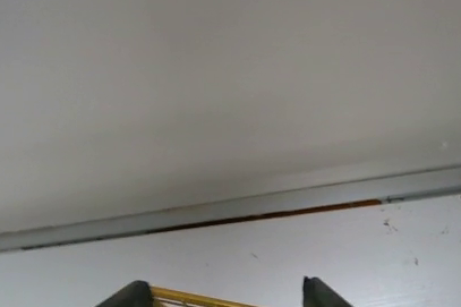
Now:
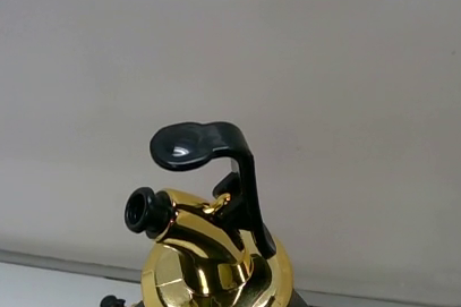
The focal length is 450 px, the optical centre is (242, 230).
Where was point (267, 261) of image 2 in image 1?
moved
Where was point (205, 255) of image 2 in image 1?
moved
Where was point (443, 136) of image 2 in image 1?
out of view
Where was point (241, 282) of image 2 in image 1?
moved
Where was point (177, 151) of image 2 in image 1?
moved
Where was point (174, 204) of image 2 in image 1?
moved
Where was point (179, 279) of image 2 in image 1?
moved
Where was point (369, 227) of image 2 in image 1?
[424, 63]
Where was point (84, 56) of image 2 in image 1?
out of view
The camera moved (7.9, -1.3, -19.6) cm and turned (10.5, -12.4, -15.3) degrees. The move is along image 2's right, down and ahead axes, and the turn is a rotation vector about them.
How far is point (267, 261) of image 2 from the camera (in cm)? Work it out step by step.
In image 1: it moved, so can't triangulate
Estimated depth ~ 11.8 cm
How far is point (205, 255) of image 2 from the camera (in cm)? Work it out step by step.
In image 1: it moved, so can't triangulate
Estimated depth ~ 10.6 cm
